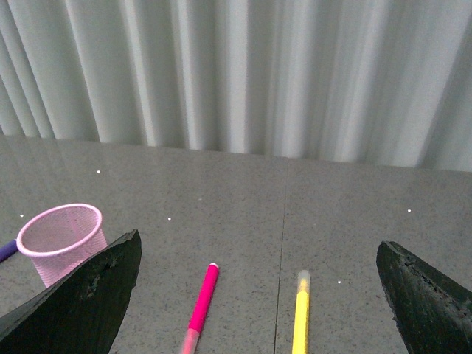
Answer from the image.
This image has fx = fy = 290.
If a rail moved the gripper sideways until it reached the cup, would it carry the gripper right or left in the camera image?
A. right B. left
B
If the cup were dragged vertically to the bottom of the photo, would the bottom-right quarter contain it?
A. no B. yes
A
